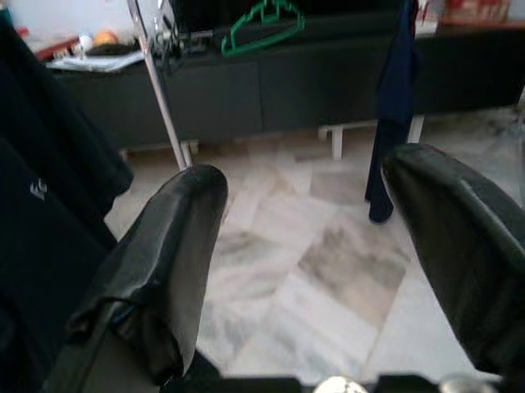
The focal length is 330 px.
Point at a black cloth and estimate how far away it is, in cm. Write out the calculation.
Pixel: (398, 77)
Opposite edges: (378, 109), (413, 113)
Apparent size = √((413 − 378)² + (113 − 109)²) = 35 px
Physical size ≈ 8.2 cm
Distance = focal length × physical size / apparent size = 330 × 8.2 / 35 = 77.3 cm
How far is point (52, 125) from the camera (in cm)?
28.8
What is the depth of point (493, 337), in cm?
6.1
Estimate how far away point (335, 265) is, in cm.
96.4
